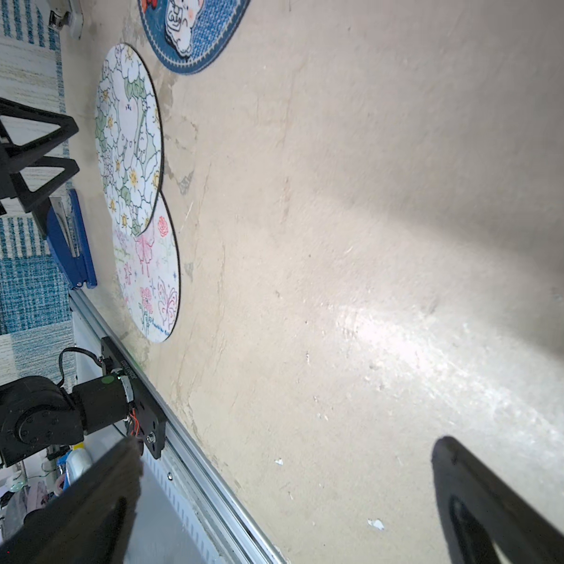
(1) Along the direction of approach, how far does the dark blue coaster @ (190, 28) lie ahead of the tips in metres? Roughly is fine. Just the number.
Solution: 0.22
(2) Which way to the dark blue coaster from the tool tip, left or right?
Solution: left
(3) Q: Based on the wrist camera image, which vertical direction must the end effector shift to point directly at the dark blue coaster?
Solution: up
